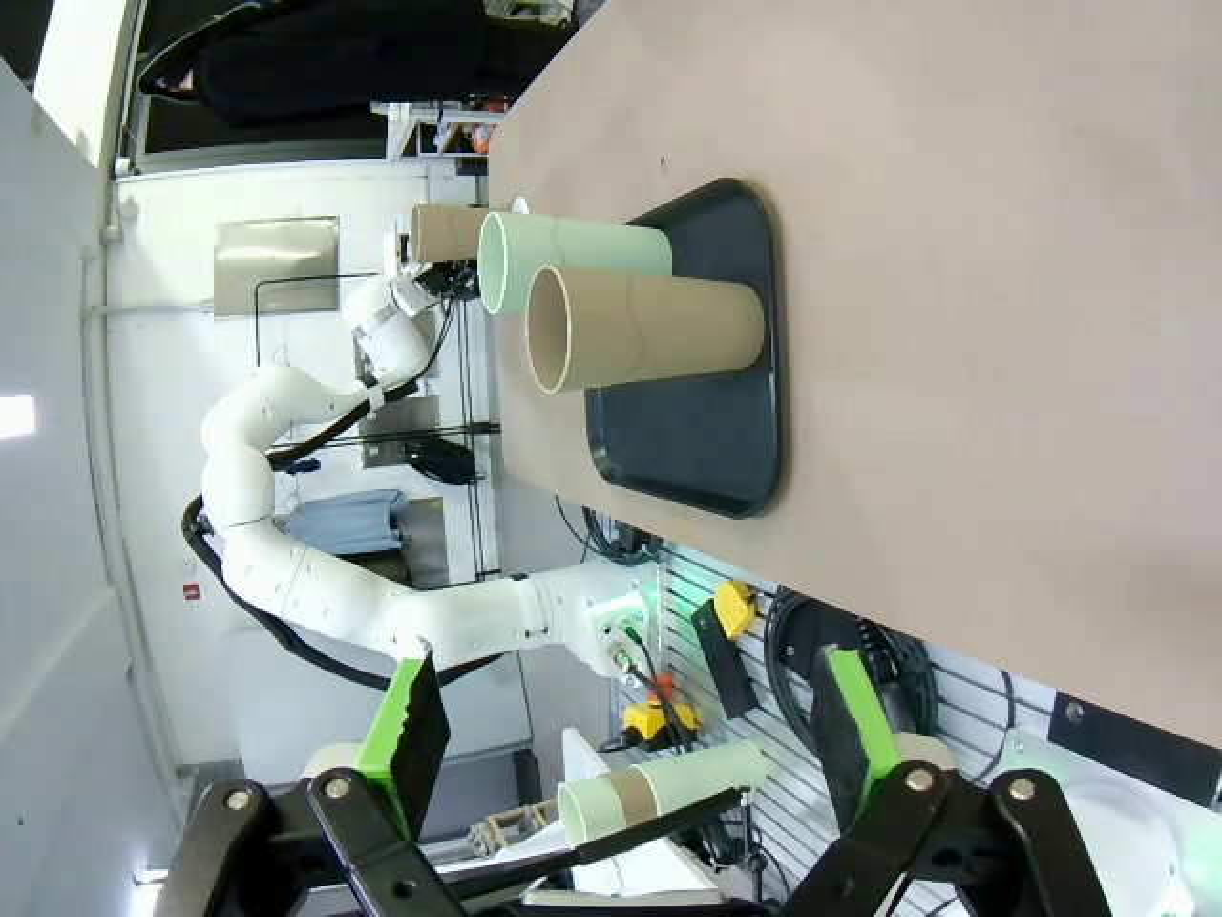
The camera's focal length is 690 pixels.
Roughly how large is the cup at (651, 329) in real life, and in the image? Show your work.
Physical size ≈ 17.2 cm
Edge pixels: (527, 329), (764, 329)
Size in pixels = 764 - 527 = 237 px
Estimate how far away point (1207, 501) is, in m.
0.22
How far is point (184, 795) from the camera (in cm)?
403.9
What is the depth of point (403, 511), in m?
4.21
